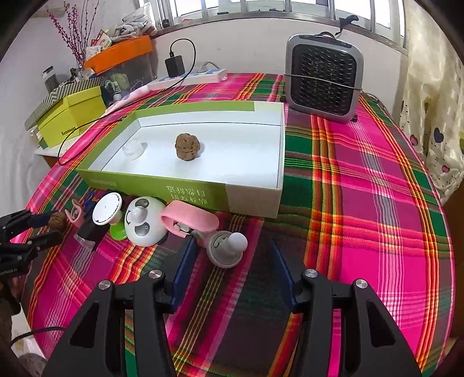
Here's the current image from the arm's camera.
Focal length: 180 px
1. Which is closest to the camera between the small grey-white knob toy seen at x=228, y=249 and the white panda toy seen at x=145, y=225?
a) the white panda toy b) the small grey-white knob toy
b
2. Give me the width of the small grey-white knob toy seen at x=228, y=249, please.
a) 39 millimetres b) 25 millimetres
b
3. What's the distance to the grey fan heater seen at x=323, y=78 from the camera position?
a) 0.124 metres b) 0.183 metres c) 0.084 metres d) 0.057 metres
b
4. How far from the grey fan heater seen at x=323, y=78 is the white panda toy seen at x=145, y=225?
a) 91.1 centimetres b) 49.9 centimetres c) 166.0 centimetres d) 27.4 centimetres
d
